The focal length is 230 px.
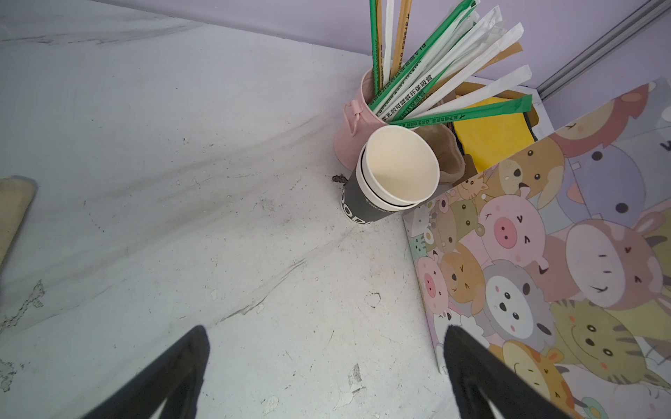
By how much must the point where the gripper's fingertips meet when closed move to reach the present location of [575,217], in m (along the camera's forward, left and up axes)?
(0.064, -0.167, 0.044)

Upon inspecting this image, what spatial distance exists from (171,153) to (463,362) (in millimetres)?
369

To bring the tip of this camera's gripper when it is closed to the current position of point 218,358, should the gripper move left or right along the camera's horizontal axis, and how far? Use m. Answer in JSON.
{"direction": "left", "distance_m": 0.121}

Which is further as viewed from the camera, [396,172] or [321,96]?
[321,96]

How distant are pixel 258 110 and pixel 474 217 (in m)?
0.331

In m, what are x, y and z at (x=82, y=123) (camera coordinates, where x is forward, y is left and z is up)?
(0.300, 0.314, 0.099)

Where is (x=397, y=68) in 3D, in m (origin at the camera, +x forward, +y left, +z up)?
(0.310, -0.090, 0.169)

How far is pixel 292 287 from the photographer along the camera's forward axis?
0.303 m

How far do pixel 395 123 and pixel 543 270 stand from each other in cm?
20.8

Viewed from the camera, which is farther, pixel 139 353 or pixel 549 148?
pixel 139 353

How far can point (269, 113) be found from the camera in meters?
0.379

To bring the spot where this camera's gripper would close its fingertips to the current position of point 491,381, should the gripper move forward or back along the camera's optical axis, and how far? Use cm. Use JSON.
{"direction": "back", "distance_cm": 2.5}

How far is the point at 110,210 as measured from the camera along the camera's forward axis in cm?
27.7

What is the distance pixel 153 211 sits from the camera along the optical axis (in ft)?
0.949

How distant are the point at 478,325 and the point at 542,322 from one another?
6.8 cm

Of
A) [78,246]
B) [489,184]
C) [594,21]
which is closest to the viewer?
[489,184]

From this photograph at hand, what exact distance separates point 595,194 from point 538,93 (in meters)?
0.677

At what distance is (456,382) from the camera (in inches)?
3.44

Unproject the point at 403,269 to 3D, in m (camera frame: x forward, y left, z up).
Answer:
(0.353, -0.112, -0.088)

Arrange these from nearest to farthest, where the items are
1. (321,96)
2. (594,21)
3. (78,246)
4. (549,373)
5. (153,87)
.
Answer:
(549,373), (78,246), (153,87), (321,96), (594,21)

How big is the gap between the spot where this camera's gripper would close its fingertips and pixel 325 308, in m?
0.223

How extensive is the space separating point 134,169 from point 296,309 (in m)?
0.264

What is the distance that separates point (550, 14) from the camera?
1.570ft

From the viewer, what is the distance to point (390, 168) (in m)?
0.304

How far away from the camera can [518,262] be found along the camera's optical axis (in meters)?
0.195

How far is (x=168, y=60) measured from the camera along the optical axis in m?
0.361
